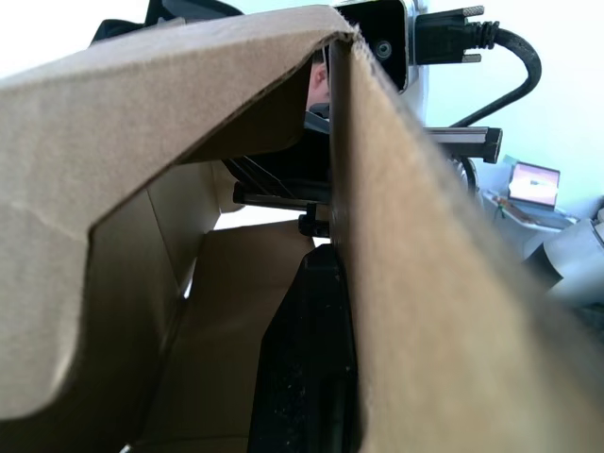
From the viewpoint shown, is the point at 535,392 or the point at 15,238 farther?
the point at 15,238

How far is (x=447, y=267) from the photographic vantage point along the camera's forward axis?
3.7 cm

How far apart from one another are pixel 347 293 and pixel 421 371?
0.025 metres

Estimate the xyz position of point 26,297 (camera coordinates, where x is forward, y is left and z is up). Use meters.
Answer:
(0.062, 0.046, -0.012)

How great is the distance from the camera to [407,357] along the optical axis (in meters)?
0.050

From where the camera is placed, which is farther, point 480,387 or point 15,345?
point 15,345

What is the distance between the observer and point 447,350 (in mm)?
40

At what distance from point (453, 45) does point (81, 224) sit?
14.5cm

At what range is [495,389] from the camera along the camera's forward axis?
0.112 feet

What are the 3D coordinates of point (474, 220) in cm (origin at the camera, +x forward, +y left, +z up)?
(3.7, -1.7, 0.0)

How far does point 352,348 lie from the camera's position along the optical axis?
0.201ft

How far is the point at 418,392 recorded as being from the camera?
0.156ft

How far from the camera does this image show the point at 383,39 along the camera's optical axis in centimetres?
14.8

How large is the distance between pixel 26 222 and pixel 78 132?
1.6 cm

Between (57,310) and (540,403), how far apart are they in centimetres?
6.7

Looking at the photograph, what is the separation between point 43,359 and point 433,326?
0.209 feet

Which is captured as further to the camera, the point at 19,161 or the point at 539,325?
the point at 19,161

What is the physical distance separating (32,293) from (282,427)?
46 millimetres

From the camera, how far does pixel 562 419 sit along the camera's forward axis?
1.12 inches

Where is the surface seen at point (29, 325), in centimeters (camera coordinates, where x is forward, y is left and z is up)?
(6.2, 4.6, -1.7)

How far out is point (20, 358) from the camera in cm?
6.4
